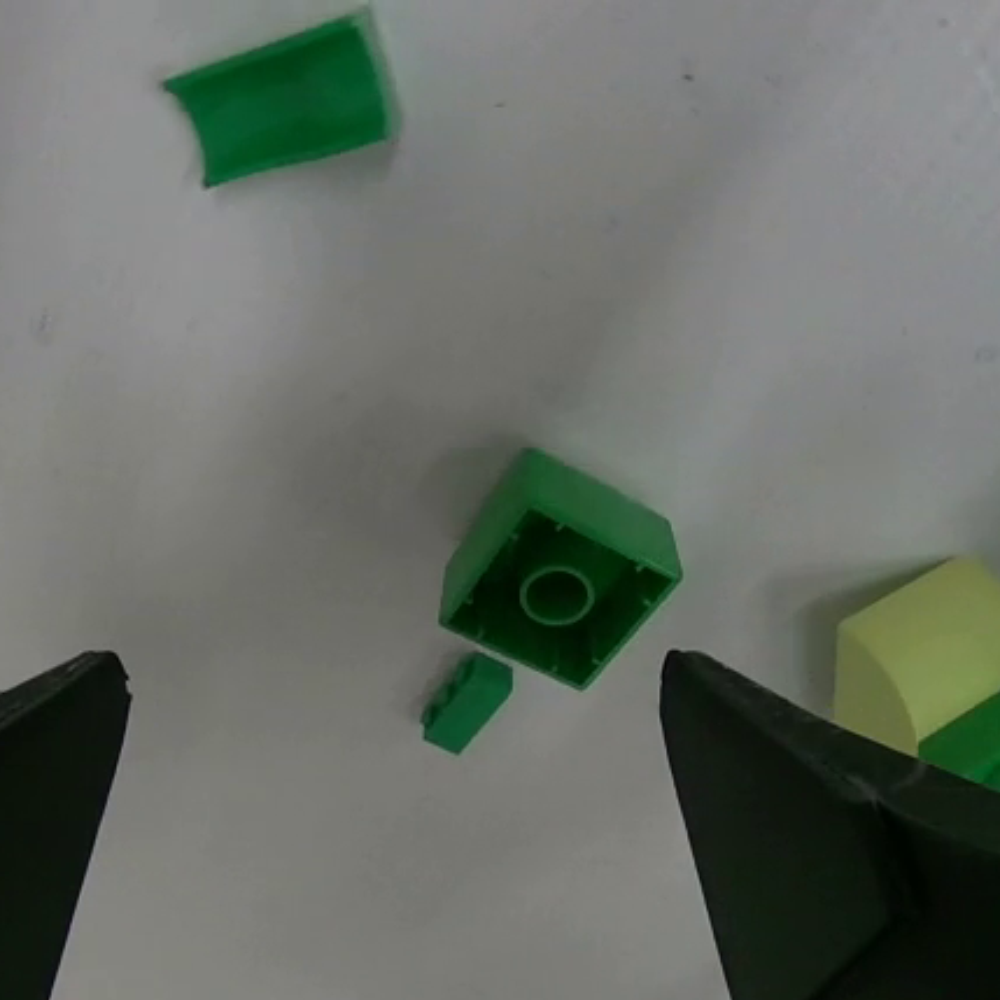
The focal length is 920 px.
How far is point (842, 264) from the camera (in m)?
0.146
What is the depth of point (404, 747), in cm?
21.8
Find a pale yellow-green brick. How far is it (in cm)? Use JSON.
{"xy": [935, 653], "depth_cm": 16.3}
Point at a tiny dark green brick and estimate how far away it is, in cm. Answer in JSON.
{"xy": [465, 702], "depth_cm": 20.0}
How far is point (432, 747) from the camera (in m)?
0.217
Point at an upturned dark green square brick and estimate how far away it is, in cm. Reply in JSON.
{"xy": [562, 567], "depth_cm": 15.9}
